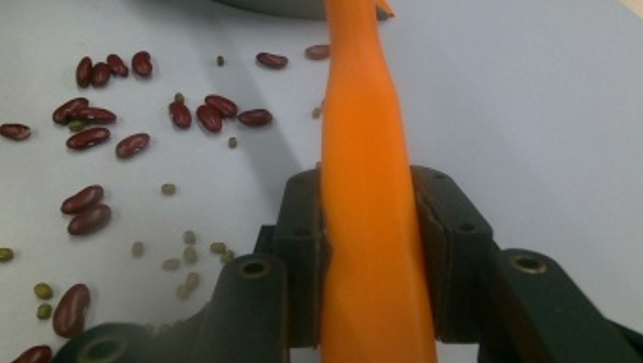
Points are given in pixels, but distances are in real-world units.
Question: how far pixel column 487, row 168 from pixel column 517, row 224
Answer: 3.0 centimetres

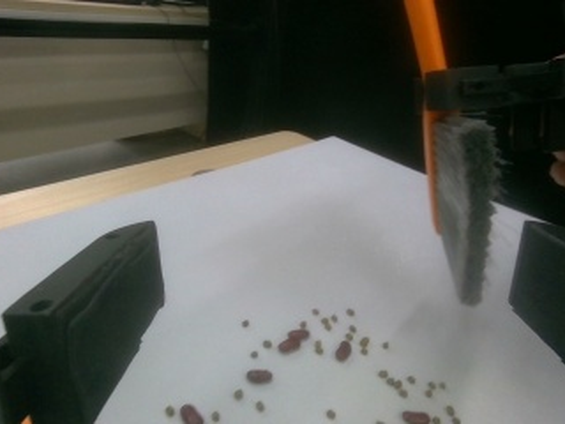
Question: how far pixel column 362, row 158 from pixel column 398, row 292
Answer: 31.0 centimetres

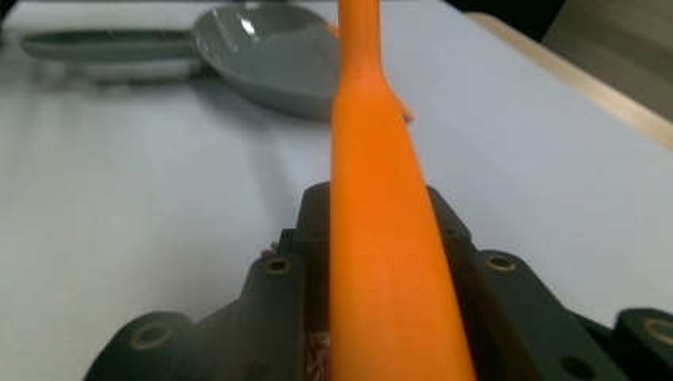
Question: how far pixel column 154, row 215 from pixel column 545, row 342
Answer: 18.0 centimetres

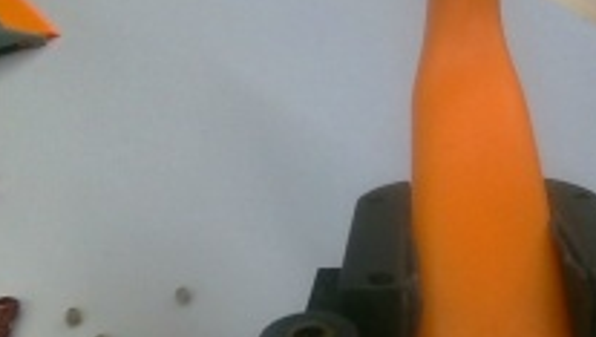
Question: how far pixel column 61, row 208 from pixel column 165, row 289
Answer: 4.5 centimetres

